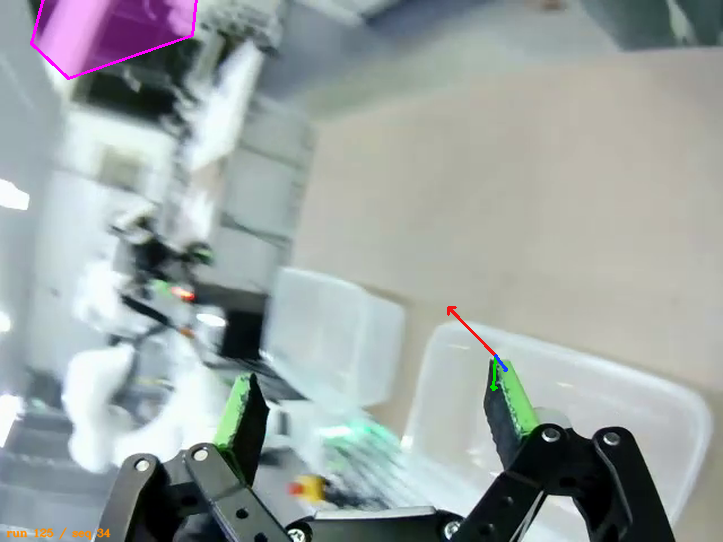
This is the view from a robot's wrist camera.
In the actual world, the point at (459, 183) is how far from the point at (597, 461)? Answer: 22.5 inches.
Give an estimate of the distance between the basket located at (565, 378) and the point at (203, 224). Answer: 74.6 inches.
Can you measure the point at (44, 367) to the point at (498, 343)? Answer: 211.6 inches.
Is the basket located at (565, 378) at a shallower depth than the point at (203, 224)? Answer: Yes.
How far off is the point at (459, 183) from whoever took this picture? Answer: 24.4 inches.
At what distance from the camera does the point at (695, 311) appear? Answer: 12.3 inches.
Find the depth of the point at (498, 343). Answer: 20.0 inches.
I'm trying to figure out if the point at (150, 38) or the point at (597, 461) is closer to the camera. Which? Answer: The point at (597, 461).
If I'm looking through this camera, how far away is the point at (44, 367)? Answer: 152.6 inches.
